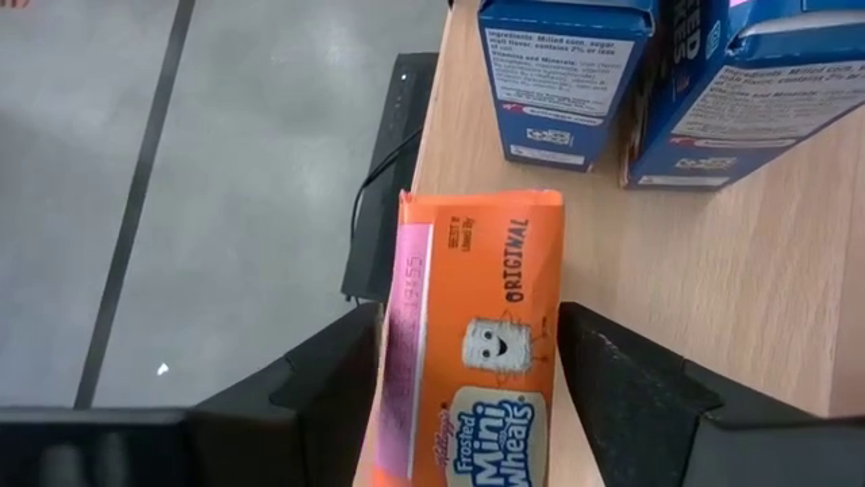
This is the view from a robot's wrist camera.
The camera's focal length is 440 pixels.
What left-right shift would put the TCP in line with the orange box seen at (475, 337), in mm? left: 2 millimeters
